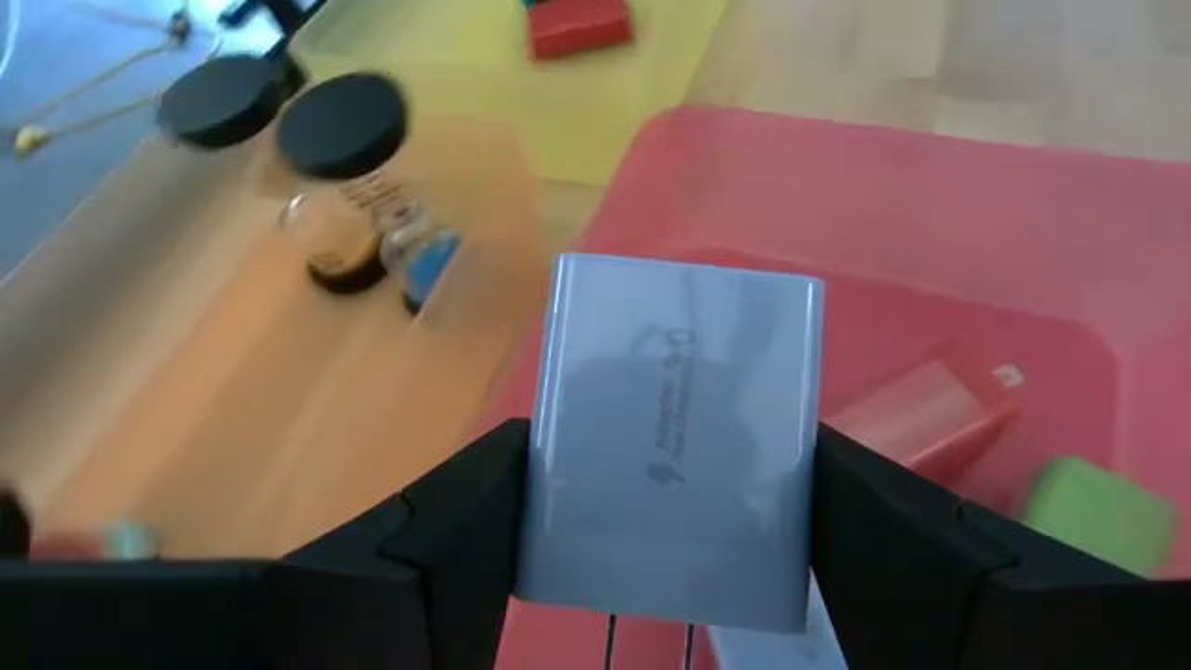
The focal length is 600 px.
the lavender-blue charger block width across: 4.3 cm.
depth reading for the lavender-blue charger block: 9.1 cm.
